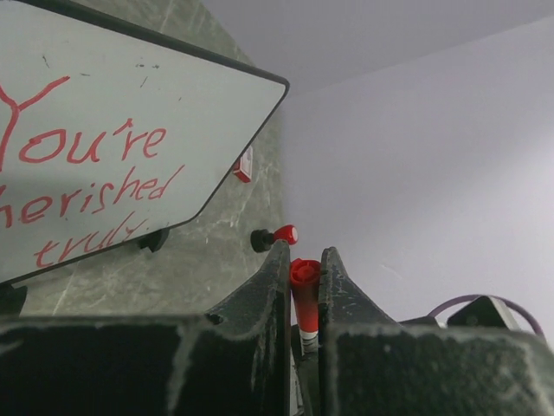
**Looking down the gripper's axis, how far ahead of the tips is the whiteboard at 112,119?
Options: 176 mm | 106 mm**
106 mm

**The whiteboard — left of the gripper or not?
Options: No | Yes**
Yes

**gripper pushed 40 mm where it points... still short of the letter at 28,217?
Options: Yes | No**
Yes

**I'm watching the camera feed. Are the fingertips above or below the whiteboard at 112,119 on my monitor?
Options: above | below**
below

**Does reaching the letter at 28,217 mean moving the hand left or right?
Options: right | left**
left

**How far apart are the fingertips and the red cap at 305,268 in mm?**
15 mm

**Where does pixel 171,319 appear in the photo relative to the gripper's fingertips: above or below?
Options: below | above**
below

